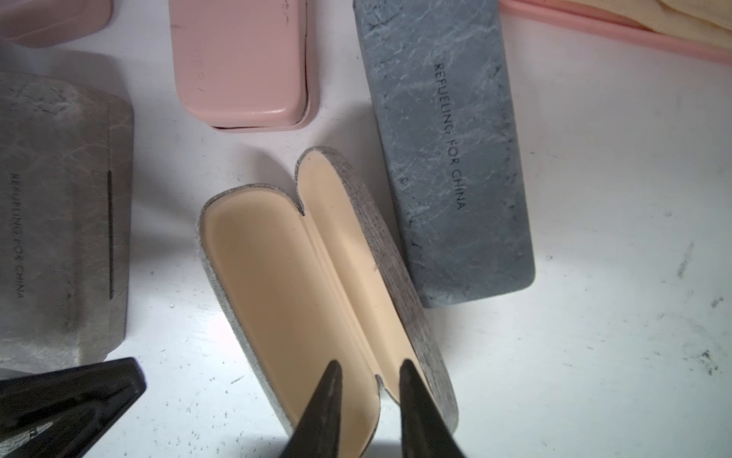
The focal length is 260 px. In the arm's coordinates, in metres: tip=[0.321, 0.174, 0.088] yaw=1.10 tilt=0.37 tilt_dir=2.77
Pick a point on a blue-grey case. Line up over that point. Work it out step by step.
Blue-grey case: pixel (447, 151)
Going straight down, the gripper lands at: (372, 296)
Gap right in the image ≈ 0.037 m
Gap up in the image ≈ 0.083 m
Image right, in the arm's axes = (cos(yaw), sin(yaw)) = (cos(1.10), sin(1.10)) = (0.454, 0.891)
Image up, in the arm's axes = (-sin(yaw), cos(yaw)) = (-0.891, 0.454)
Move = gap right × image right + gap up × image up = 0.037 × (0.454, 0.891) + 0.083 × (-0.891, 0.454) = (-0.057, 0.071) m
New position = tip + move = (0.321, 0.174) + (-0.057, 0.071) = (0.264, 0.245) m
Length of the move = √((-0.057)² + 0.071²) = 0.091 m
Already lined up (within 0.02 m)? 0.091 ≥ 0.02, so no
